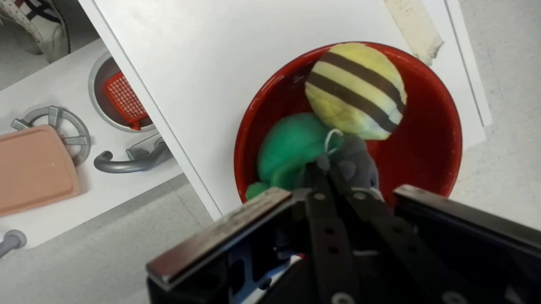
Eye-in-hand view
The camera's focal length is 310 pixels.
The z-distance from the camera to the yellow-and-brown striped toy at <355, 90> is 16.4cm.
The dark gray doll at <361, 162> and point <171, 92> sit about 15.8cm from each other.
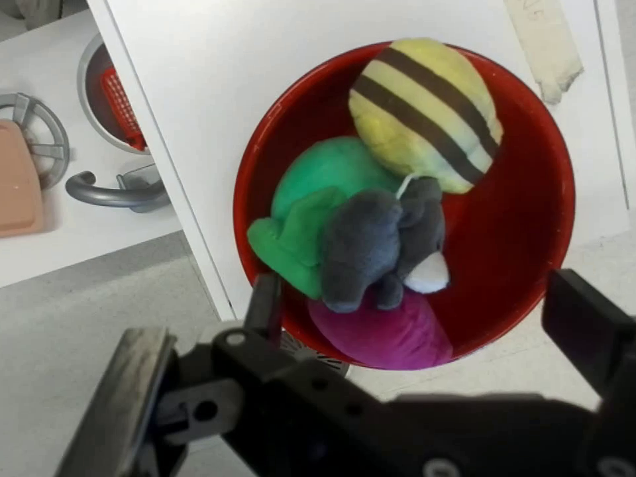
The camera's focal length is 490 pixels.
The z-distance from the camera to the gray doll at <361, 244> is 18.9cm.
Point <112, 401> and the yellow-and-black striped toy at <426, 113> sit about 13.3cm from each other.
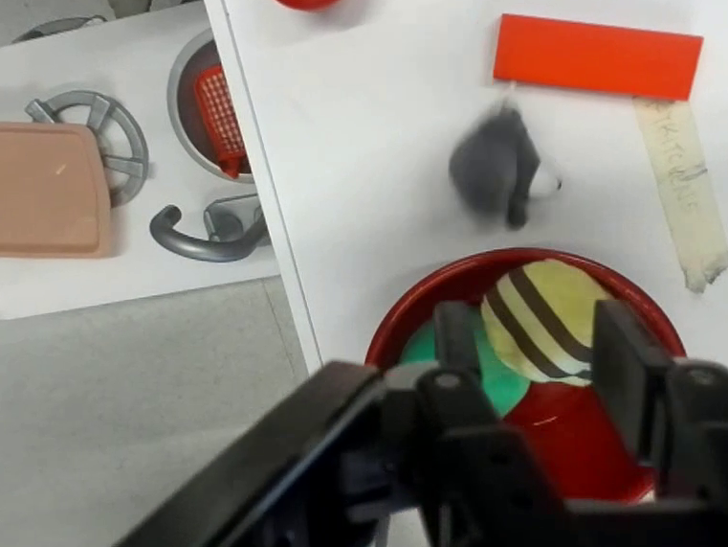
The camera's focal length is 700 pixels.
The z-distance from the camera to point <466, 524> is 9.8cm.
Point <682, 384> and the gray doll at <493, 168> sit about 24.5cm from each other.
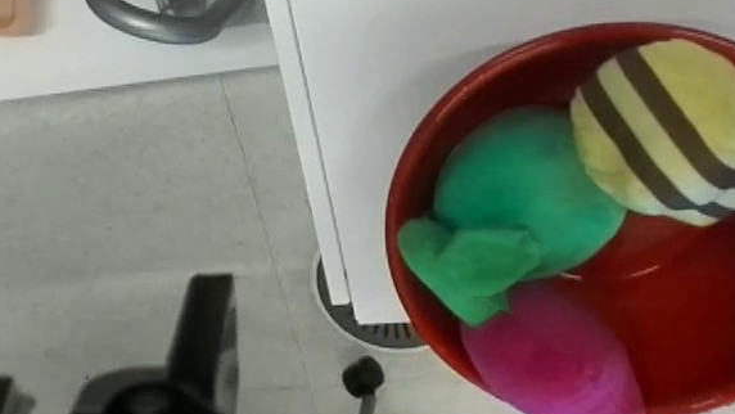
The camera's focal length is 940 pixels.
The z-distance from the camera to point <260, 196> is 137.5cm.
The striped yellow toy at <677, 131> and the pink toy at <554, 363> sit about 10.1cm from each other.
